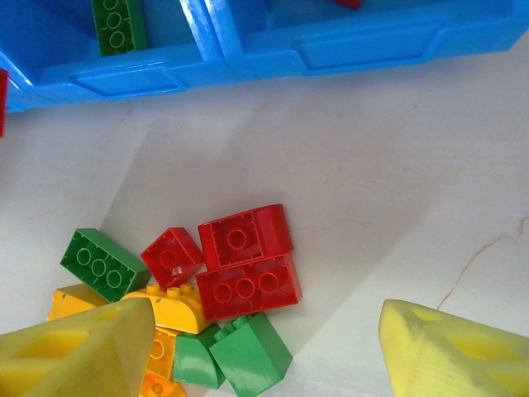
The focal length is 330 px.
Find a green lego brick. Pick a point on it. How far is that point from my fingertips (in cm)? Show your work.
Where the fingertips would meet: pixel (267, 314), depth ≈ 9.4 cm
Green lego brick: pixel (96, 260), depth ≈ 24.1 cm
Ahead = object depth − fingertip depth = 24.1 − 9.4 = 14.7 cm
Right of the fingertips ≈ -12.6 cm
Down from the fingertips ≈ 1.2 cm
Total distance = √(ahead² + right² + down²) = √(14.7² + (-12.6)² + 1.2²) = 19.4 cm
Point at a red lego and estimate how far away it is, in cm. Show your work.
Location: (173, 258)
Opposite edges: (151, 272), (194, 242)
Size in pixels = √((194 − 151)² + (272 − 242)²) = 52 px
Physical size ≈ 3.6 cm
Depth = focal length × physical size ÷ size in pixels = 330 × 3.6 ÷ 52 = 22.8 cm
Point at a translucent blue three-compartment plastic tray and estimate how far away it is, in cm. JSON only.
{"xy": [204, 41], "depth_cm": 17.6}
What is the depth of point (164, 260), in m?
0.225
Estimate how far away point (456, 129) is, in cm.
20.0
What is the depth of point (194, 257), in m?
0.220
